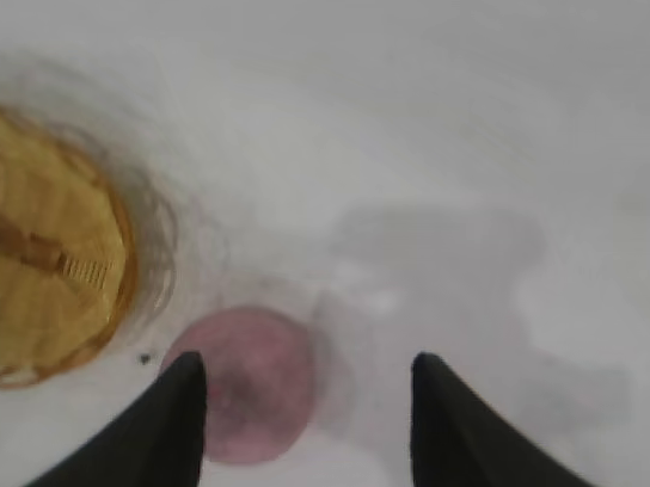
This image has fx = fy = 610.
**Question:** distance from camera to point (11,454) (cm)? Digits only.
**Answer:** 29.5

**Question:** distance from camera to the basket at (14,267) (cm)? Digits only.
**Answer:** 27.9

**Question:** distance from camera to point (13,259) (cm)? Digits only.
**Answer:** 27.9

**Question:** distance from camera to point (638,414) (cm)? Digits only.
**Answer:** 25.2

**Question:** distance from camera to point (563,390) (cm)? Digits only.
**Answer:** 25.7

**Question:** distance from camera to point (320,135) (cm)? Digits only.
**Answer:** 27.7

